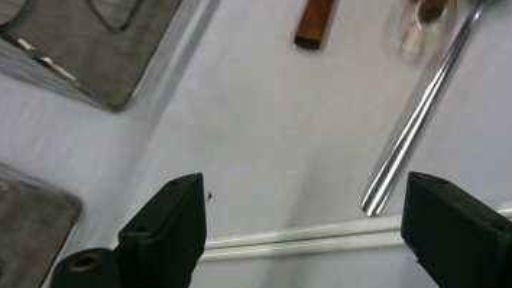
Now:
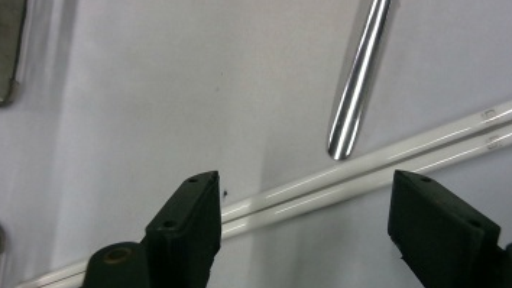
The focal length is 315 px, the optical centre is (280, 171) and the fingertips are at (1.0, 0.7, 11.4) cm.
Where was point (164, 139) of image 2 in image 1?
[232, 166]
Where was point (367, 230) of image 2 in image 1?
[384, 278]
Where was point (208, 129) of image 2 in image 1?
[270, 166]
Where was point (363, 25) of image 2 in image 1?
[410, 116]
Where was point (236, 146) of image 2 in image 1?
[289, 185]
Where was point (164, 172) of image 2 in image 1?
[226, 192]
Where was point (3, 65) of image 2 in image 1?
[127, 83]
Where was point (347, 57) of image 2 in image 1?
[391, 139]
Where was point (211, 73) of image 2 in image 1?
[283, 125]
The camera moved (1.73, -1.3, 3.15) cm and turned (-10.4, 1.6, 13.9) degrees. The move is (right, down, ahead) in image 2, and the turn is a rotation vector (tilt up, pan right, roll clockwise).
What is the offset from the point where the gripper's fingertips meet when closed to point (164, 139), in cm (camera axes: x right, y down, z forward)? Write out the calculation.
In image 1: (232, 166)
Lens distortion: small
Corrected for the turn = (232, 166) rotated by (10.4, -1.6, -13.9) degrees = (215, 122)
Parallax in x = 215 − 164 = 51 px
Pixels from centre = 215 − 280 = -65 px
Depth = (focal length × move right − pixels from centre × move ahead) ÷ parallax = (315 × 1.73 − (-65) × 3.15) ÷ 51 = (544.95 − (-204.75)) ÷ 51 = 749.7 ÷ 51 = 14.7 cm
Right of the camera = (x − centre x) × depth ÷ focal length = (164 − 280) × 14.7 ÷ 315 = -5.4 cm
Down from the camera = (y − centre y) × depth ÷ focal length = (139 − 171) × 14.7 ÷ 315 = -1.5 cm
From the fingertips = (right, down, depth) − fingertips = (-5.4, -1.5, 14.7) − (1.0, 0.7, 11.4) = (-6.4, -2.2, 3.3) cm
If I closed now, would that point be between the fingertips? no
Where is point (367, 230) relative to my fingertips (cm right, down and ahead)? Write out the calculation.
In image 1: (384, 278)
Lens distortion: small
Corrected for the turn = (384, 278) rotated by (10.4, -1.6, -13.9) degrees = (386, 192)
Parallax in y = 192 − 230 = -38 px
Pixels from centre = 192 − 171 = 21 px
Depth = (focal length × move down − pixels from centre × move ahead) ÷ parallax = (315 × (-1.3) − 21 × 3.15) ÷ (-38) = (-409.5 − 66.15) ÷ (-38) = -475.65 ÷ (-38) = 12.5 cm
Right of the camera = (x − centre x) × depth ÷ focal length = (367 − 280) × 12.5 ÷ 315 = 3.5 cm
Down from the camera = (y − centre y) × depth ÷ focal length = (230 − 171) × 12.5 ÷ 315 = 2.3 cm
From the fingertips = (right, down, depth) − fingertips = (3.5, 2.3, 12.5) − (1.0, 0.7, 11.4) = (2.5, 1.6, 1.1) cm
If I closed now, would that point be between the fingertips? no
